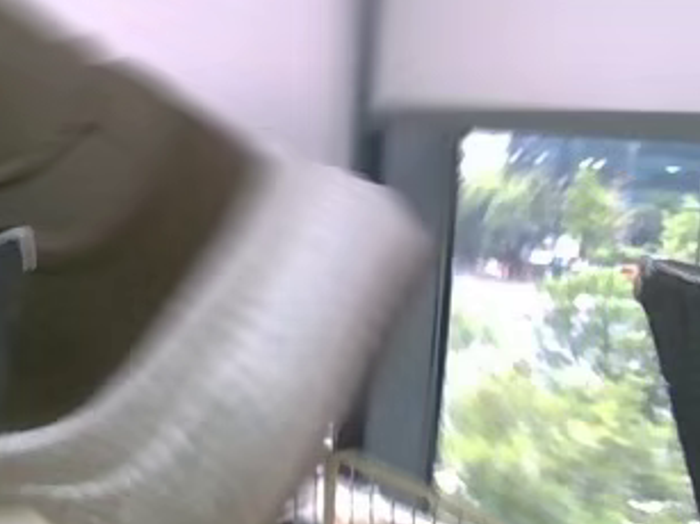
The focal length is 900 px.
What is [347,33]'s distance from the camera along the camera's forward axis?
97.0 cm

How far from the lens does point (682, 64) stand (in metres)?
0.827

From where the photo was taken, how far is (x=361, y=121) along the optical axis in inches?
38.34

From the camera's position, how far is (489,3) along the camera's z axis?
0.905 m

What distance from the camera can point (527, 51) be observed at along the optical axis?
893 millimetres

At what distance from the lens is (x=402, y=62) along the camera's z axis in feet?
3.136
